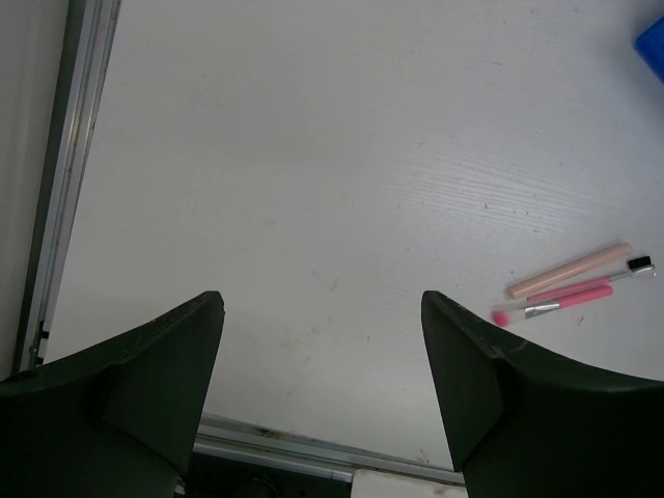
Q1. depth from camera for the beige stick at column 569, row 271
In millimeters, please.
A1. Roughly 412 mm from the viewpoint.

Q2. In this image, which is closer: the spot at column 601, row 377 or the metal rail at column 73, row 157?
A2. The spot at column 601, row 377 is nearer the lens.

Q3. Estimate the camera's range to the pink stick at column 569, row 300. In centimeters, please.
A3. It's 41.1 cm away.

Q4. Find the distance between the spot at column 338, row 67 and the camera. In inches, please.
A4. 16.4 in from the camera.

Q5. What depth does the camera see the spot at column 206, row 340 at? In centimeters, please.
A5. Roughly 13.1 cm from the viewpoint.

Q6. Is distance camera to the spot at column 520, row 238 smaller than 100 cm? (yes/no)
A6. Yes.

